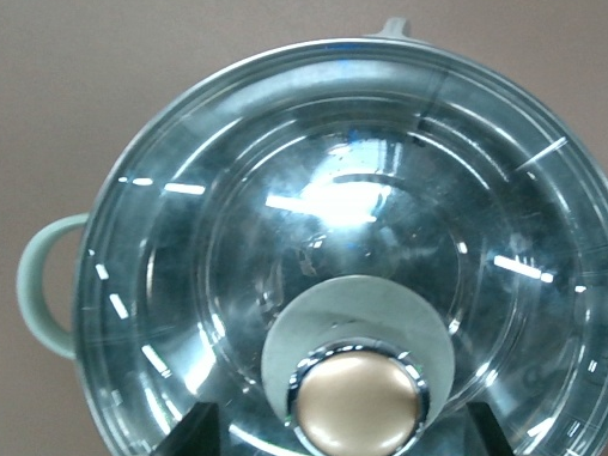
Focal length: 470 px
Q1. You're trying to reach the lid at (382, 158). Move left or right?
A1. right

Q2. Given the gripper's current pointing direction, how far ahead of the fingertips is the lid at (382, 158) in mm? Number only.
A2. 55

